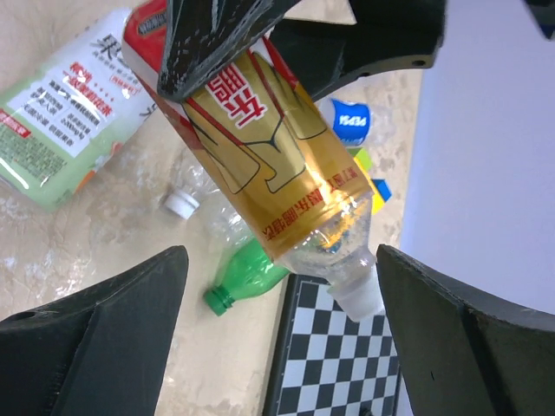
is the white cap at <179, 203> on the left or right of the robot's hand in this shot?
Left.
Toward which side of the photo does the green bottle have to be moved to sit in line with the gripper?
Right.
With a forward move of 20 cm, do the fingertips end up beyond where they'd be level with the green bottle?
Yes.
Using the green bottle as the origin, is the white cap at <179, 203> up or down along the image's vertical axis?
Up.
